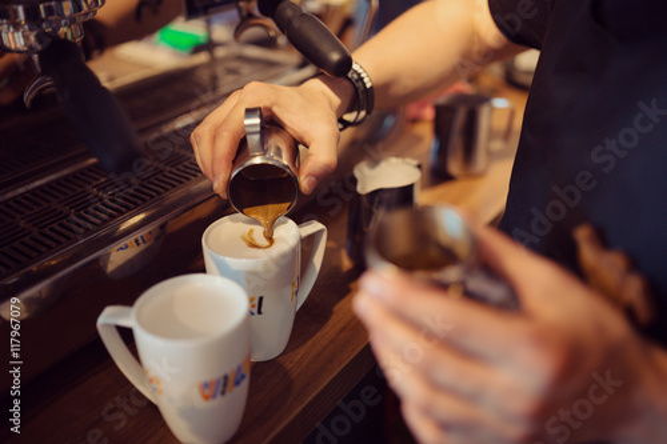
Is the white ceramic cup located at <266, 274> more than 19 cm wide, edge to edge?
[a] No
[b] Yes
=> [a] No
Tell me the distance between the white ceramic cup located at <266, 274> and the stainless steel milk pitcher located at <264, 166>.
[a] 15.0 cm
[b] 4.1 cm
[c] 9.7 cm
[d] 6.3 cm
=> [c] 9.7 cm
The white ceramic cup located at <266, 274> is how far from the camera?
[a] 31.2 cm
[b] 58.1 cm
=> [b] 58.1 cm
